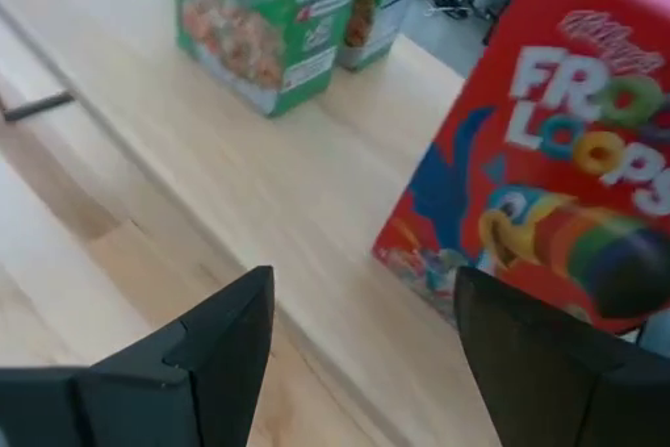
What would it take, sideways and vertically, for the arm to point at the green cereal box @ x=260, y=20? [inches]
1.5 in left, 2.7 in up.
What is the forward (approach-axis) distance from the jaw tips to the green cereal box @ x=260, y=20? [inches]
3.8 in.
